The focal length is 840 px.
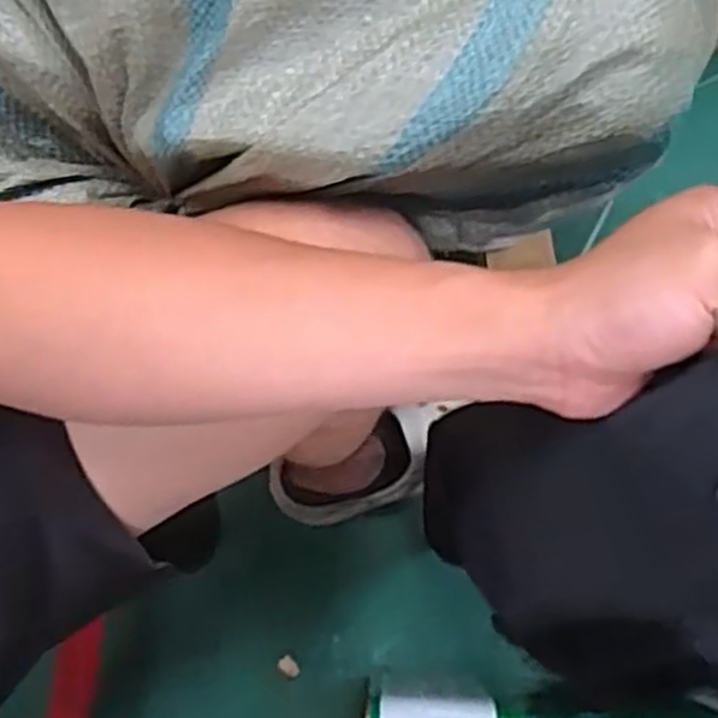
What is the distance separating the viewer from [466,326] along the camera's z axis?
323 mm

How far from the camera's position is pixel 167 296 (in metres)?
0.34

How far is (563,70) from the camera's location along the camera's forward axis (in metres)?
0.35

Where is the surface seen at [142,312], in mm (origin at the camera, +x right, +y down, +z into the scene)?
(-87, -22, 341)

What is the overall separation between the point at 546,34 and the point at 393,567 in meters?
0.64

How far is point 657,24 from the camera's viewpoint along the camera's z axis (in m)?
0.34

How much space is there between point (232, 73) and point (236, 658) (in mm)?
642

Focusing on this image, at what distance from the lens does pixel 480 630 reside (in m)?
0.87

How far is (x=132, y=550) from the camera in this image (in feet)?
1.59

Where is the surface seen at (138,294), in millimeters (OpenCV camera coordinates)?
(-89, -29, 342)

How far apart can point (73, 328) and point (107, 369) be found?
0.85 inches

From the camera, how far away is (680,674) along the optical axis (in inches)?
30.13

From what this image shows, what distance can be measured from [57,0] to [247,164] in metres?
0.13

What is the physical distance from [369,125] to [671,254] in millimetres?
139

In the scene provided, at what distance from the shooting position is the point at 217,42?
1.187 feet

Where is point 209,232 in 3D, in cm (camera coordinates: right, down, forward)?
(-6.5, -5.7, 36.1)

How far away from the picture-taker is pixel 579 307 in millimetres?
304
